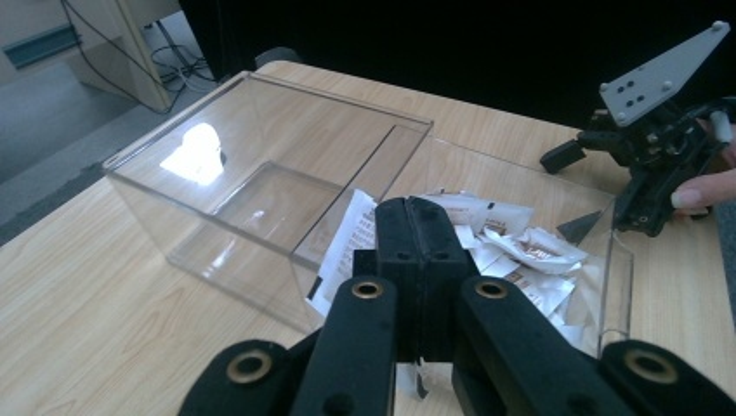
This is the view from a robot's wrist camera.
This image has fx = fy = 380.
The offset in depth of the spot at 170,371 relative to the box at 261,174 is -14.1 centimetres.
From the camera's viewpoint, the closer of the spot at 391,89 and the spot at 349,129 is the spot at 349,129.
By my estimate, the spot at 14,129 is 151.6 centimetres from the camera.
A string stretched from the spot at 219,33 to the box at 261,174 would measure 115.2 centimetres.
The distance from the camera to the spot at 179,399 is 25.9 centimetres.
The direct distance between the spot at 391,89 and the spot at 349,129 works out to 22.6 centimetres.
